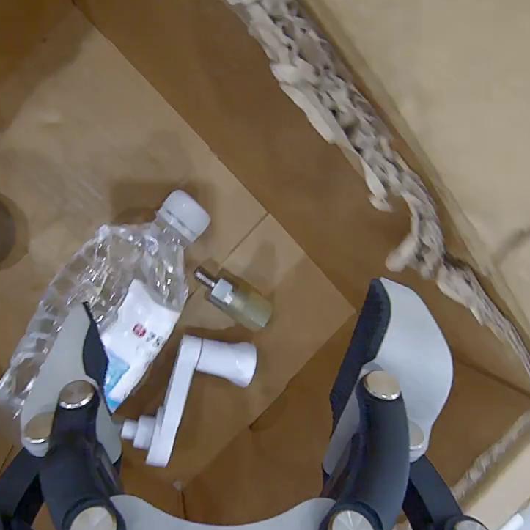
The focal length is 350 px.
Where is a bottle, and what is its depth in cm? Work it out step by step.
Location: (130, 275)
Endpoints: (51, 283), (158, 353)
Apparent span = √((158 - 51)² + (353 - 283)²) = 128 px
Real span ≈ 8.6 cm
Distance = focal length × real span / apparent span = 350 × 8.6 / 128 = 23.5 cm
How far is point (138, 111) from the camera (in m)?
0.22
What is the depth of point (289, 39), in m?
0.09
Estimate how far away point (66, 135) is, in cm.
21.7
